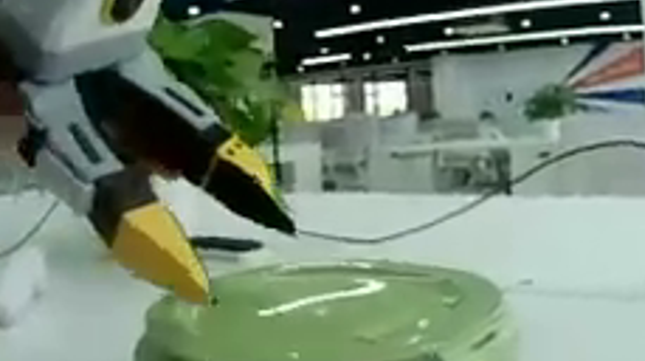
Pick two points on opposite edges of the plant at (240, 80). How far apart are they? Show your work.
True span ~ 16.7 cm
Endpoints: (184, 24), (278, 118)
Span in pixels = sqrt((278 - 184)**2 + (118 - 24)**2) = 133 px
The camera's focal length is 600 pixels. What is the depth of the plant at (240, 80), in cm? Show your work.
Distance from the camera = focal length * true span / span in pixels = 600 * 16.7 / 133 = 75.3 cm
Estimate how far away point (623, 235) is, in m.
0.701
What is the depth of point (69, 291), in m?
0.540
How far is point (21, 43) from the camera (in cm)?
24.8
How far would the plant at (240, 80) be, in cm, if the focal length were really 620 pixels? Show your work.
Distance from the camera = focal length * true span / span in pixels = 620 * 16.7 / 133 = 77.8 cm
